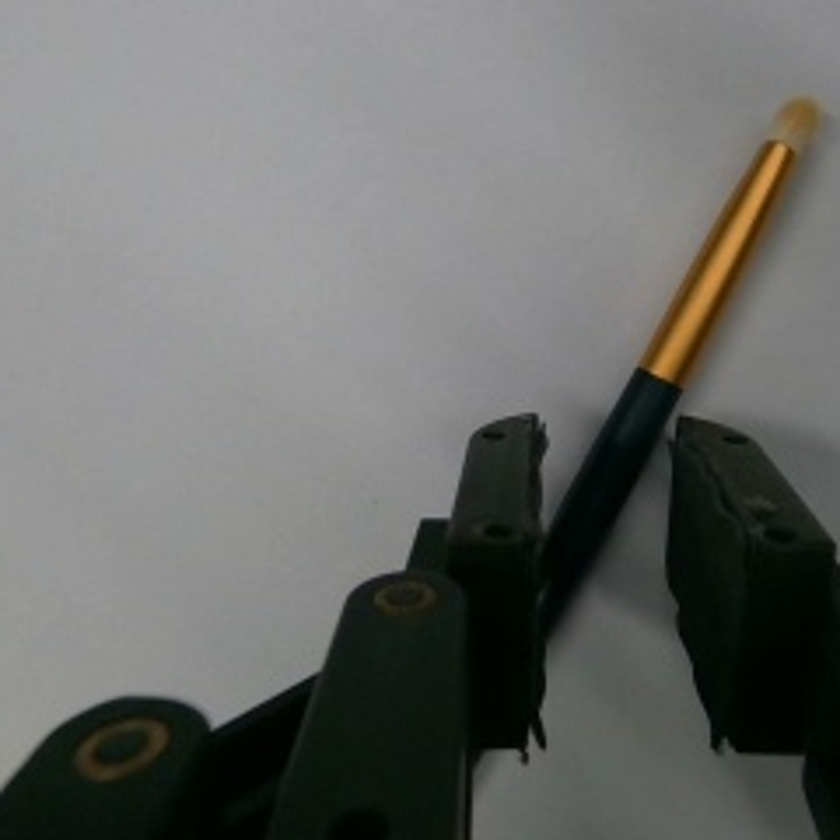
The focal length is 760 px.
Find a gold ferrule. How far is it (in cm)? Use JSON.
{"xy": [715, 271], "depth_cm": 10.6}
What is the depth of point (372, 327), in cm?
11.9
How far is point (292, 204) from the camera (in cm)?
12.0
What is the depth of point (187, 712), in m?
0.06
